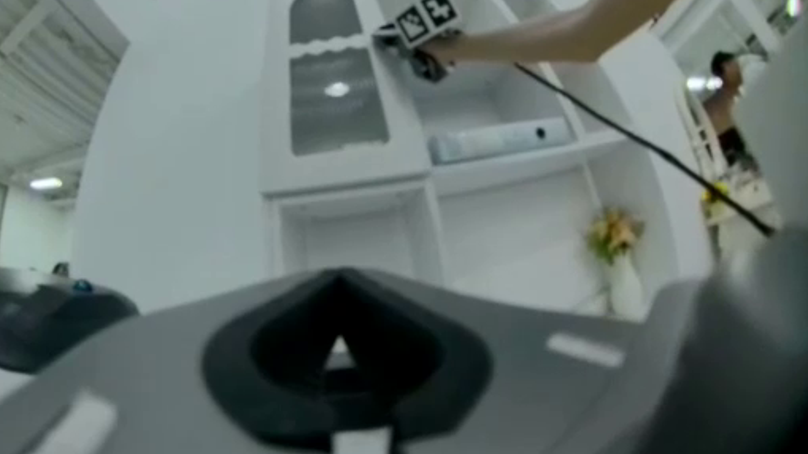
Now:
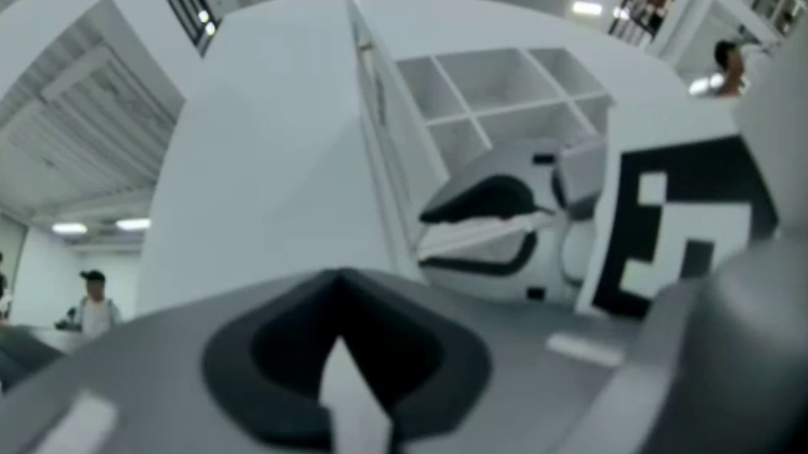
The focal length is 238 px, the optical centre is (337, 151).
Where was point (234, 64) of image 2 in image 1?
[181, 3]
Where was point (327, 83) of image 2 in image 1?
[266, 19]
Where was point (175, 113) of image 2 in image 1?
[119, 58]
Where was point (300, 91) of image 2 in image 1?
[236, 28]
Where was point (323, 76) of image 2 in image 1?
[263, 12]
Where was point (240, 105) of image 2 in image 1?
[177, 45]
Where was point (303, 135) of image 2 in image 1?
[228, 74]
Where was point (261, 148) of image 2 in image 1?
[186, 88]
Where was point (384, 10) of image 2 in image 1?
out of view
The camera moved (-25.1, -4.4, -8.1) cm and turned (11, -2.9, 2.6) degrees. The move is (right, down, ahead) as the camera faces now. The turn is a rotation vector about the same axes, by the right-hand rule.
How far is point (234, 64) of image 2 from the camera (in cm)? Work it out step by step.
Match in image 1: (181, 3)
Lens distortion: too large to triangulate
Depth by eye: about 146.9 cm
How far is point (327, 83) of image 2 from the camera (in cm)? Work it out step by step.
Match in image 1: (266, 19)
Lens distortion: too large to triangulate
Depth by eye: about 119.2 cm
